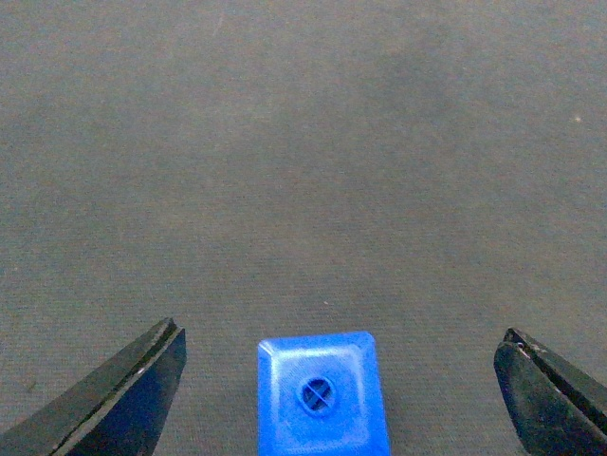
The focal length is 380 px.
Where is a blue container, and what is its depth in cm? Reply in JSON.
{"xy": [319, 393], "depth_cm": 13.1}
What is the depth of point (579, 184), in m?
0.261
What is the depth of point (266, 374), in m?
0.141
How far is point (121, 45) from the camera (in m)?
0.382
